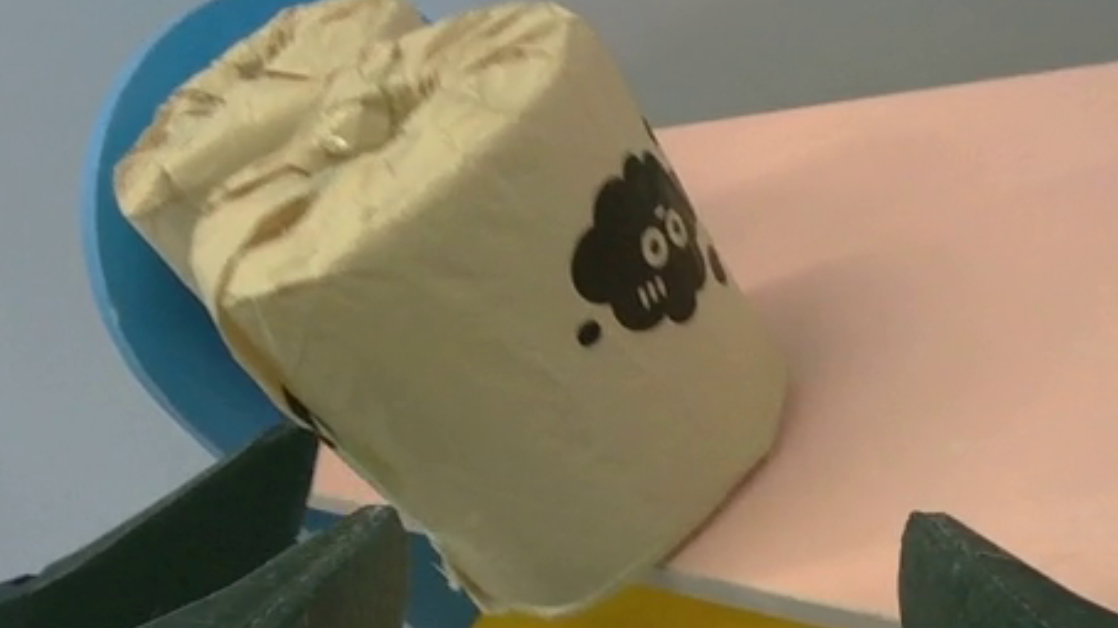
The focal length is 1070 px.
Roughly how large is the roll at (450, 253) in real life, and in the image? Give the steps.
Real size ~ 14.6 cm
Edge pixels: (326, 75), (661, 557)
Size in the image = sqrt((661 - 326)**2 + (557 - 75)**2) = 587 px
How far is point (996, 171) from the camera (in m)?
0.314
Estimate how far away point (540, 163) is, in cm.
21.6
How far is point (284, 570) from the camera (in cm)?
11.7
